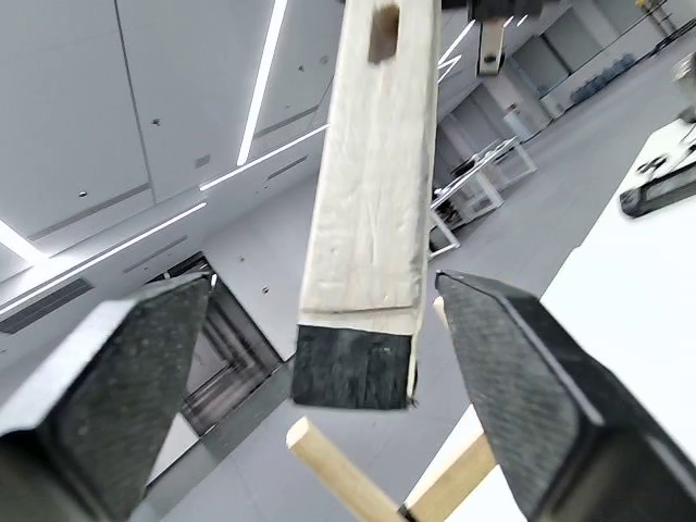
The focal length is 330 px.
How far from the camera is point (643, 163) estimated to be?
2.189ft

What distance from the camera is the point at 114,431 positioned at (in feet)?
0.212

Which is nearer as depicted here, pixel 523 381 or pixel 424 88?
pixel 523 381

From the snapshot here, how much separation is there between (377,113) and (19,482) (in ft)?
0.412

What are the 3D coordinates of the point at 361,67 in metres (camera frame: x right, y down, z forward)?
(0.007, -0.074, 0.121)

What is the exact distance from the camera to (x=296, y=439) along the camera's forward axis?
0.179 metres

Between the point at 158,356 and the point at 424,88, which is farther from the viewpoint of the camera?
the point at 424,88

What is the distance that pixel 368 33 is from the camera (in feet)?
0.413

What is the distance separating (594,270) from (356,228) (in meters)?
0.565

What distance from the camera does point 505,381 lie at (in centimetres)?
6.9

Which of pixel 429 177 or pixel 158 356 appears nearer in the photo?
pixel 158 356

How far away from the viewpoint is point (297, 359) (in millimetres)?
97

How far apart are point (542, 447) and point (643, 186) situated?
71.5 centimetres

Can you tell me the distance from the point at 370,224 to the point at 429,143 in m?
0.035

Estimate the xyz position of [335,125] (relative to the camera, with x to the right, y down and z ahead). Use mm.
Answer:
(-2, -51, 115)

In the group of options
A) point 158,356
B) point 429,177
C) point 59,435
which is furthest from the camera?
point 429,177

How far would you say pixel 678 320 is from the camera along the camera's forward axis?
33.9 centimetres

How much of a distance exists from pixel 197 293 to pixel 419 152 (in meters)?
0.082

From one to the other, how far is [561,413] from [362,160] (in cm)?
8.8

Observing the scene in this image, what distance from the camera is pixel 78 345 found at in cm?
6.2

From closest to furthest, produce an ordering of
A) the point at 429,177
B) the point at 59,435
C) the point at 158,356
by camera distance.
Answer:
the point at 59,435
the point at 158,356
the point at 429,177

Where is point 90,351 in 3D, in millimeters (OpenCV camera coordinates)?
(-46, 15, 61)

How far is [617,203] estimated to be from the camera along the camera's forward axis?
1.992 ft
